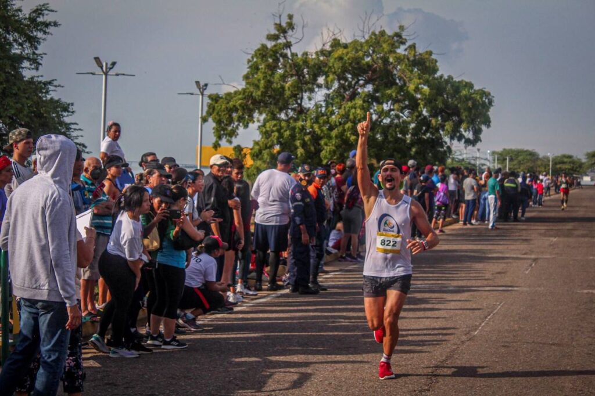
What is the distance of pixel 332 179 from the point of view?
17.5 m

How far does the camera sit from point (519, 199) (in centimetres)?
3366

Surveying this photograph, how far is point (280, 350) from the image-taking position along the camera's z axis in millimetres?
8469

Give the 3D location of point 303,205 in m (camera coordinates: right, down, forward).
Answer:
(0.08, 0.11, 12.43)

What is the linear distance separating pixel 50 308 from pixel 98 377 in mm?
2303

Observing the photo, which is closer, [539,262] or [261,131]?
[539,262]

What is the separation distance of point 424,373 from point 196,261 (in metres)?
3.07

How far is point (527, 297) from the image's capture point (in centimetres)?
1249

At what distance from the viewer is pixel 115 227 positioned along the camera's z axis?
310 inches

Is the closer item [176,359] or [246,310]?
[176,359]

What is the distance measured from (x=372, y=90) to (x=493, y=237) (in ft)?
43.3

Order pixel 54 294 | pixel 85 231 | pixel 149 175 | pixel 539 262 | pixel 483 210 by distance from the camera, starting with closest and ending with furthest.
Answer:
pixel 54 294, pixel 85 231, pixel 149 175, pixel 539 262, pixel 483 210

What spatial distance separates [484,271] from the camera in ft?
52.4

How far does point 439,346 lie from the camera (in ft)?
28.6

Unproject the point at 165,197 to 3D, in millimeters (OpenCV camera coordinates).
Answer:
(-1336, -9, 8336)

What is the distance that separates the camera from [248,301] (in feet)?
38.7

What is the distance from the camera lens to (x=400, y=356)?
826cm

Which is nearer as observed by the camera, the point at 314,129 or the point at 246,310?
the point at 246,310

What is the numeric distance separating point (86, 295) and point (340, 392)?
383 centimetres

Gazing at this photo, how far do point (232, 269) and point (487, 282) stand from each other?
16.1 feet

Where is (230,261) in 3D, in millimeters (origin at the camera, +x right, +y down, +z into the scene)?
(-946, 896, 11672)

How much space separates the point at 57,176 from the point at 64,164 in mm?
89

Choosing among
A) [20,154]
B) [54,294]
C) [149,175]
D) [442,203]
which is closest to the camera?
[54,294]
